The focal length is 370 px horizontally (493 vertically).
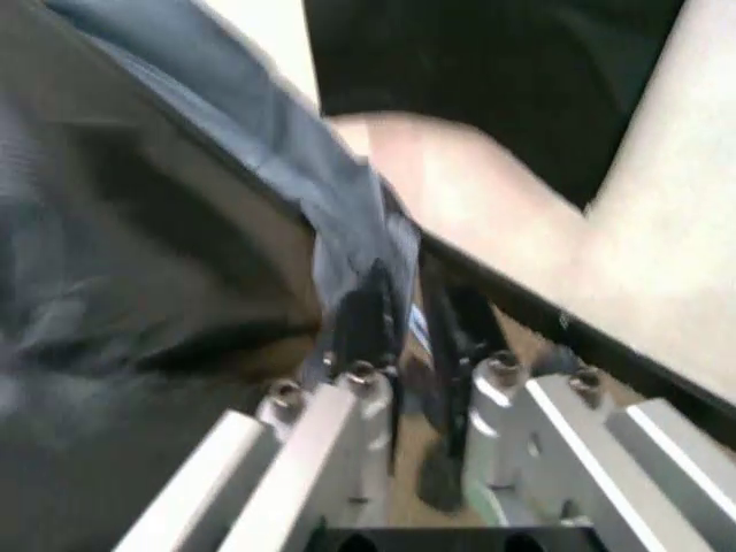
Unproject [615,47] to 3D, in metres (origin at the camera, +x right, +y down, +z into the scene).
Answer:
(0.178, -0.119, 0.258)

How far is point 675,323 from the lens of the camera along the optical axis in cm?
38.8

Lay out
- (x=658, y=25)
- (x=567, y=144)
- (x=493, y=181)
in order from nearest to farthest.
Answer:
1. (x=658, y=25)
2. (x=567, y=144)
3. (x=493, y=181)

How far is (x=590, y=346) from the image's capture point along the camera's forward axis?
476mm

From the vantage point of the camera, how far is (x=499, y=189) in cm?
43.4

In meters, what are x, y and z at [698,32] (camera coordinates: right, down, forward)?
(0.235, -0.126, 0.257)

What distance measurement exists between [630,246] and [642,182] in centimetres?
6.0

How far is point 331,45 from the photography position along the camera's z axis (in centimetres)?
37.8

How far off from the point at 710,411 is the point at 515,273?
24.0cm

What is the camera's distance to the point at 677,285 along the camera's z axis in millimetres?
365

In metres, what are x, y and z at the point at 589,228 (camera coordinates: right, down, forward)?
(0.240, -0.037, 0.390)

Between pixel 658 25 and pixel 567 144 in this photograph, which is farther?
pixel 567 144

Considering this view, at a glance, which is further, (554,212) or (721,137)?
(554,212)

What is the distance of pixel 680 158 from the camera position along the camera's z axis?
0.996 feet

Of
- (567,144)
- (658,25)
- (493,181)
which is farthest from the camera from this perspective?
(493,181)

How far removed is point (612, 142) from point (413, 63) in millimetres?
185

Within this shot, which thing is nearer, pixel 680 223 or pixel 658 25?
pixel 658 25

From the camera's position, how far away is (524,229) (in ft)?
1.459

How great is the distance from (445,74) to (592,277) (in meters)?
0.242

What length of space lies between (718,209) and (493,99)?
0.648 ft

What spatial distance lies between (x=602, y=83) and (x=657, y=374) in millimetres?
307

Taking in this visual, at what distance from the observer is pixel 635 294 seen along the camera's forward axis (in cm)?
39.9

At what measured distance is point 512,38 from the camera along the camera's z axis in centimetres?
30.4
